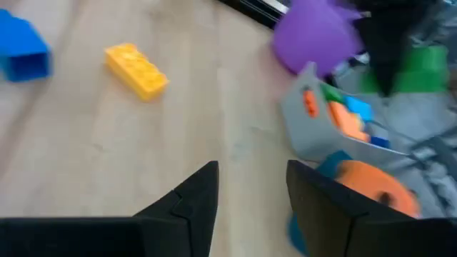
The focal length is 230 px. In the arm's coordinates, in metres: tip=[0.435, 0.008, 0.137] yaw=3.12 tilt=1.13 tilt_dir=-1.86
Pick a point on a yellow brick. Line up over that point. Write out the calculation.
Yellow brick: at (127, 63)
Where the gripper would land: (165, 237)
Error right in the image ≈ -0.081 m
Error up in the image ≈ 0.152 m
Image right, in the arm's axes = (cos(yaw), sin(yaw)) = (cos(3.12), sin(3.12)) = (-1.000, 0.022)
Image up, in the arm's axes = (-sin(yaw), cos(yaw)) = (-0.022, -1.000)
Move = error right × image right + error up × image up = -0.081 × (-1.000, 0.022) + 0.152 × (-0.022, -1.000) = (0.078, -0.154) m
Goal = tip + move = (0.435, 0.008) + (0.078, -0.154) = (0.513, -0.146) m
Length of the move = √(0.078² + (-0.154)²) = 0.173 m
Lined up to begin with (within 0.02 m)? 0.173 ≥ 0.02, so no
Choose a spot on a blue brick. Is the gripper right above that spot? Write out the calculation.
Blue brick: at (358, 106)
Where the gripper would land: (165, 237)
Error right in the image ≈ 0.265 m
Error up in the image ≈ 0.224 m
Image right, in the arm's axes = (cos(yaw), sin(yaw)) = (cos(3.12), sin(3.12)) = (-1.000, 0.022)
Image up, in the arm's axes = (-sin(yaw), cos(yaw)) = (-0.022, -1.000)
Move = error right × image right + error up × image up = 0.265 × (-1.000, 0.022) + 0.224 × (-0.022, -1.000) = (-0.270, -0.218) m
Goal = tip + move = (0.435, 0.008) + (-0.270, -0.218) = (0.165, -0.210) m
Length of the move = √((-0.270)² + (-0.218)²) = 0.347 m
Lined up (within 0.02 m)? 0.347 ≥ 0.02, so no
